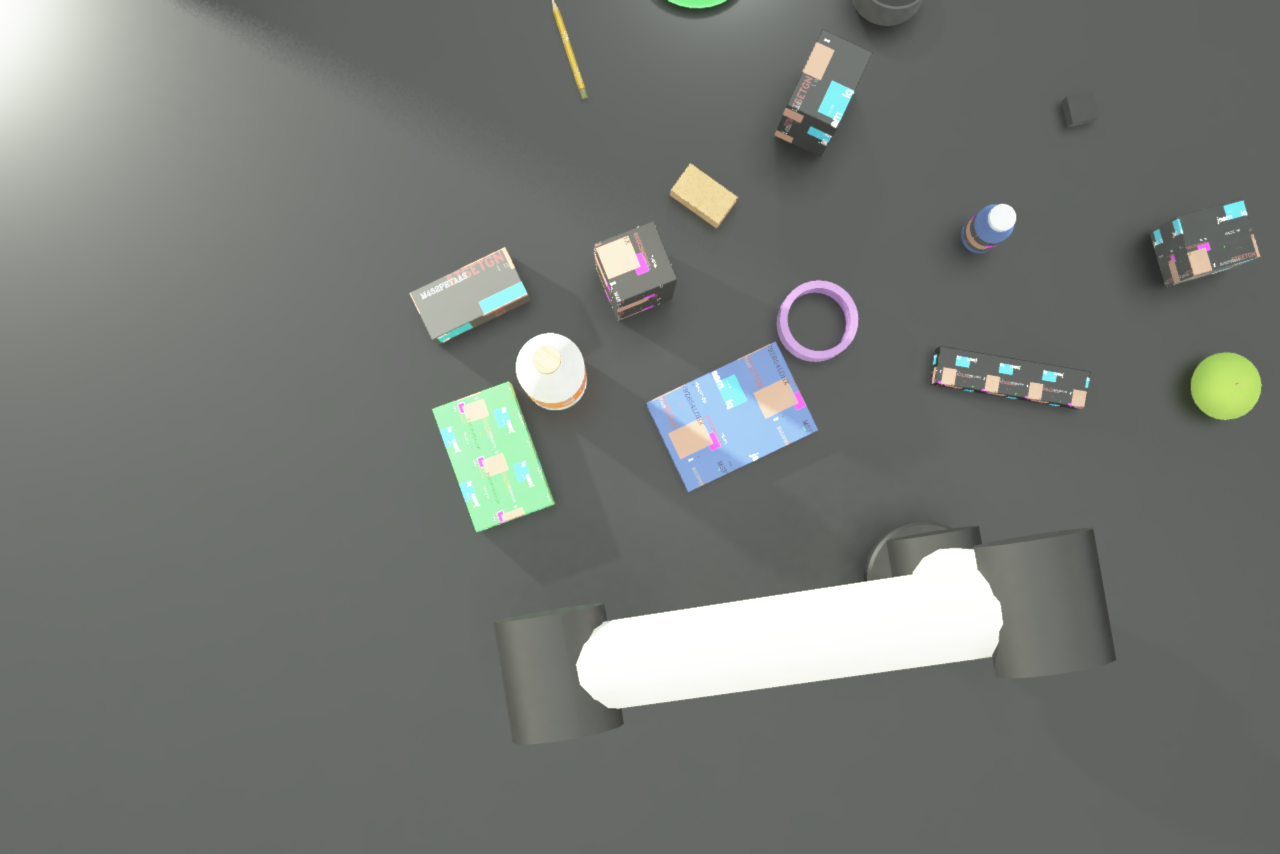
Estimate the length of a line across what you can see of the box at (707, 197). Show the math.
Real size ≈ 7.1 cm
Endpoints: (679, 178), (727, 212)
Size in the image = √((727 − 679)² + (212 − 178)²) = 59 px
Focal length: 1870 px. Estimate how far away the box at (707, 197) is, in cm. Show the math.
Distance = focal length × real size / size in the image = 1870 × 7.1 / 59 = 225.0 cm
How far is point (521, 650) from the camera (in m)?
1.75
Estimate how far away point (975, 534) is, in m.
2.11
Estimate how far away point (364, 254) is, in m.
2.29
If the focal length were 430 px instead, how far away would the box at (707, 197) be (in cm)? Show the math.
Distance = focal length × real size / size in the image = 430 × 7.1 / 59 = 51.7 cm
